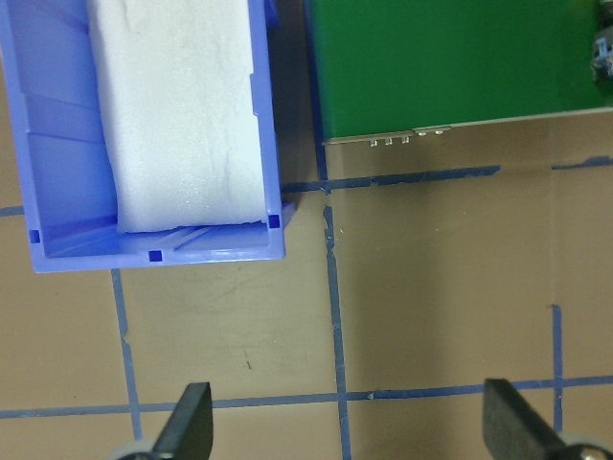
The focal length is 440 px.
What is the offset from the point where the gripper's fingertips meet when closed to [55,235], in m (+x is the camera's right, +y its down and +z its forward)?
(-0.222, -0.055, 0.205)

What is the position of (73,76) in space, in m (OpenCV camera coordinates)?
(-0.216, -0.143, 0.406)

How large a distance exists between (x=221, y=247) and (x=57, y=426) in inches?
14.04

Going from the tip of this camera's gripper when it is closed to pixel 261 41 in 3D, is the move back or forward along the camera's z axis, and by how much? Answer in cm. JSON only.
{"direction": "forward", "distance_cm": 16.4}

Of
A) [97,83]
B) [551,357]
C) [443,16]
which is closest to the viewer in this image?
[443,16]

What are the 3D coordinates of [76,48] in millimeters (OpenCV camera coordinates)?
(-217, -171, 413)

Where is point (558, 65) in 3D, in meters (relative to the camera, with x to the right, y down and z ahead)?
(0.216, -0.144, 0.384)

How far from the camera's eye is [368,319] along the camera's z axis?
49.1cm

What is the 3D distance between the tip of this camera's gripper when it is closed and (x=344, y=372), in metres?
0.36

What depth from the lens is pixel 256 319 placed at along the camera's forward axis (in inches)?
19.52

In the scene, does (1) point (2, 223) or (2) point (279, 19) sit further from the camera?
(1) point (2, 223)

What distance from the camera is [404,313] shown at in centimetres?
48.9

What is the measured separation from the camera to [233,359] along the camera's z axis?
50.3cm

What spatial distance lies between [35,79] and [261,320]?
311 mm

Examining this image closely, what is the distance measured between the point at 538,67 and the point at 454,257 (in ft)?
0.65

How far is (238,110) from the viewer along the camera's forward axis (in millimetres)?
436

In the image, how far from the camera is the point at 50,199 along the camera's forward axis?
14.30 inches

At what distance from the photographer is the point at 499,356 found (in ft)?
1.61

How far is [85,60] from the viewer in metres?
0.43

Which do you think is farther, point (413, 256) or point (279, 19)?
point (413, 256)

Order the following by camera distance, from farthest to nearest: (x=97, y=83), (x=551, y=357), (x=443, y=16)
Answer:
(x=551, y=357)
(x=97, y=83)
(x=443, y=16)

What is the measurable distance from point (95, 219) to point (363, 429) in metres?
0.37

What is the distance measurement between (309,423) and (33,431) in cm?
32.9

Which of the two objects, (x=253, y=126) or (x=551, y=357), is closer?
(x=253, y=126)

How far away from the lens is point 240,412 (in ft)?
1.68

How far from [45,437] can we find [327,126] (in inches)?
19.21

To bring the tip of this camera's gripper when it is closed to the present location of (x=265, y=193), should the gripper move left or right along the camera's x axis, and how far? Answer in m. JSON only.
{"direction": "left", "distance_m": 0.046}
